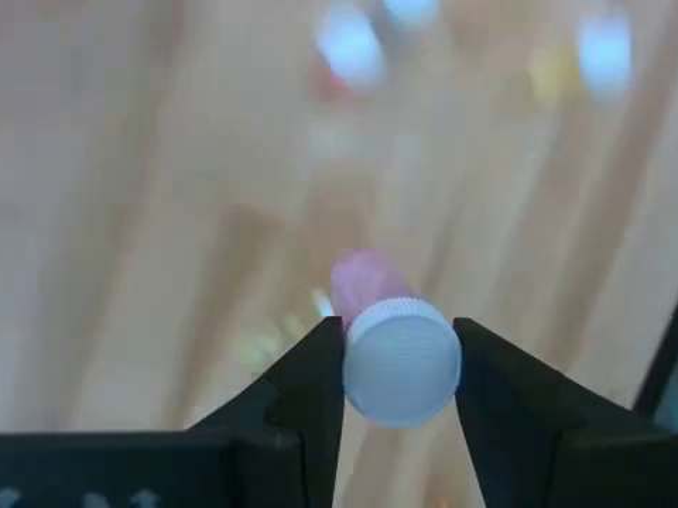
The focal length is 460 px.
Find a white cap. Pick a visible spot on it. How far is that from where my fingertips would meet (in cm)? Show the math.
Where the fingertips would meet: at (399, 338), depth ~ 11.0 cm
White cap: at (404, 354), depth ~ 8.8 cm
Ahead = object depth - fingertip depth = 8.8 - 11.0 = -2.2 cm
Right of the fingertips ~ -0.1 cm
Down from the fingertips ~ 0.0 cm
Distance = sqrt(ahead**2 + right**2 + down**2) = sqrt((-2.2)**2 + (-0.1)**2 + 0.0**2) = 2.2 cm
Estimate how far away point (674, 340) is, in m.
0.329
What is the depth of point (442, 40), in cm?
27.0
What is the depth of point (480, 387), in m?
0.085
